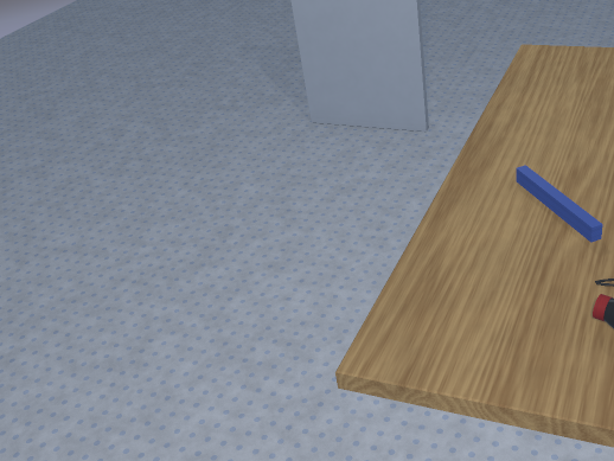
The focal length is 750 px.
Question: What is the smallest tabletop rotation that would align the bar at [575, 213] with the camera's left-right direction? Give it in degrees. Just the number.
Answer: 71

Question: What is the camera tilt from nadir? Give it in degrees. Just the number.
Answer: 57

